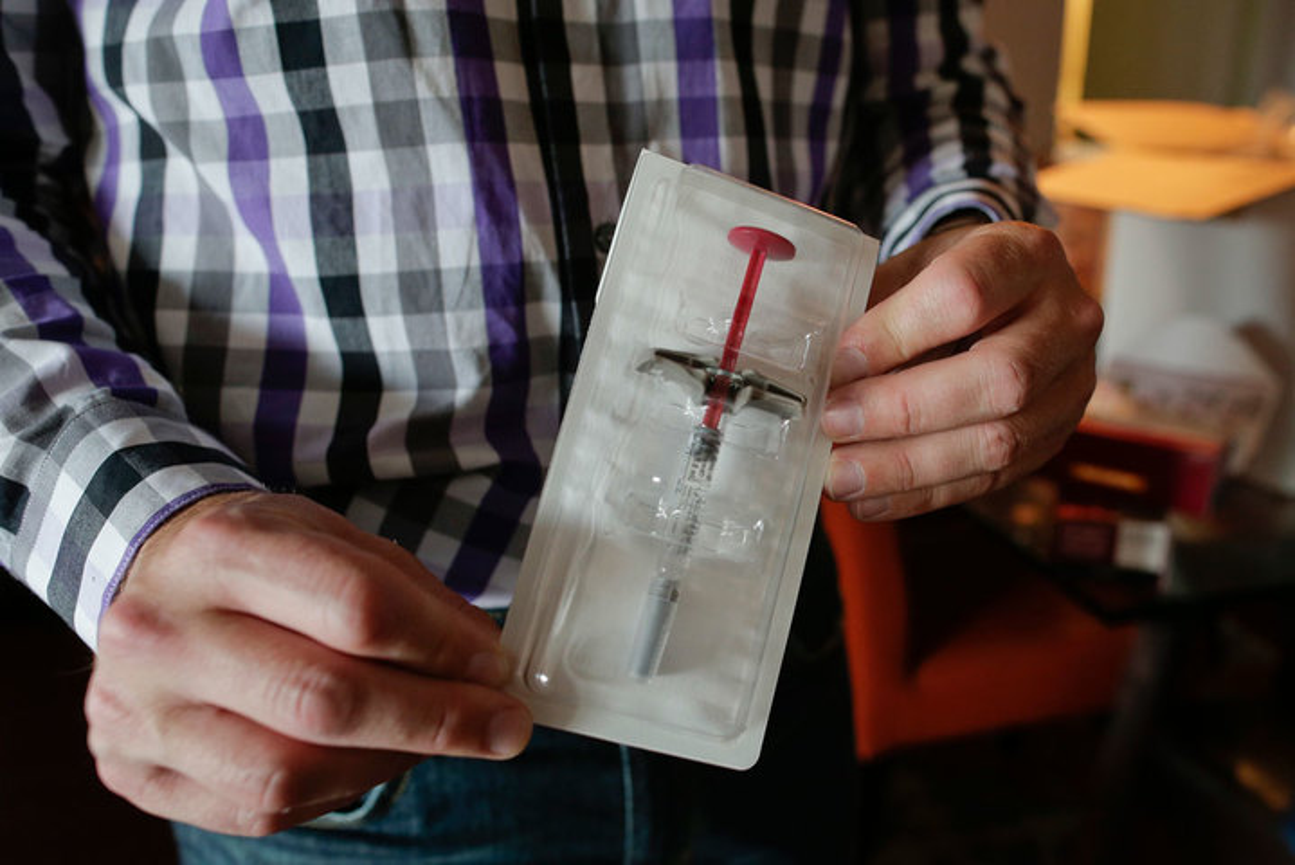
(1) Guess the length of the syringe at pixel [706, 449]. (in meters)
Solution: It comes to about 0.139 m.
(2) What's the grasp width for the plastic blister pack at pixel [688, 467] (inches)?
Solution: Just about 3.2 in.
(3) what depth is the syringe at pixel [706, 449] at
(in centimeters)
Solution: Looks like 36.1 cm.
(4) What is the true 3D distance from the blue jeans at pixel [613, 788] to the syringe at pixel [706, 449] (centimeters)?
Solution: About 15.7 cm apart.
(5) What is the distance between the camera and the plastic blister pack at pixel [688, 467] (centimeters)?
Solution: Looks like 36.2 cm.
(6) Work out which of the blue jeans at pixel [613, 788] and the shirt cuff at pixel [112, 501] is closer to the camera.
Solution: Looks like the shirt cuff.
